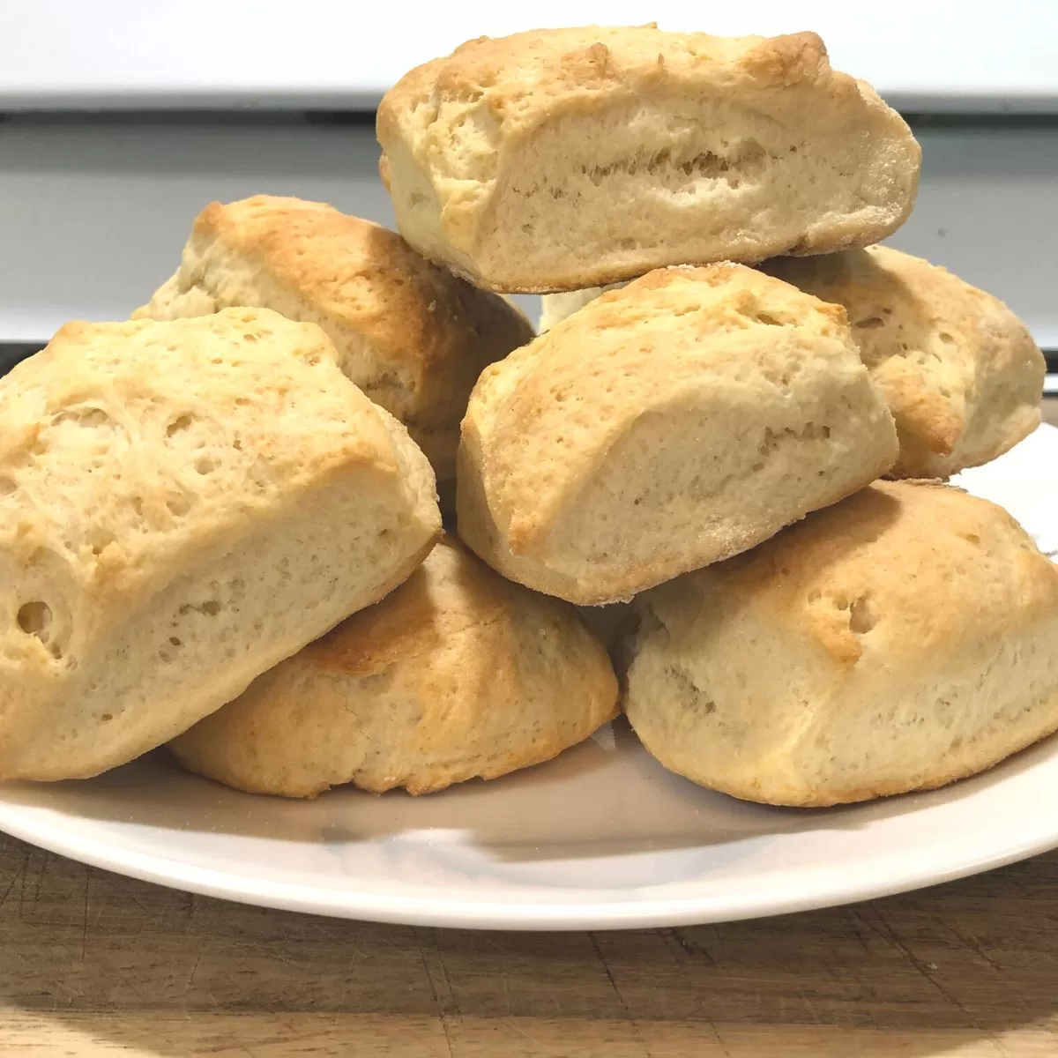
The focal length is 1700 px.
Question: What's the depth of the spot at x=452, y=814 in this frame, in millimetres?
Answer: 223

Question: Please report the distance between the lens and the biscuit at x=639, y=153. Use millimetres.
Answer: 230

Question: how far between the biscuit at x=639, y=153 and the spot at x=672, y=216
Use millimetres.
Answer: 9

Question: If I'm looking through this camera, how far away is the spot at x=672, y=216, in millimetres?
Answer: 231

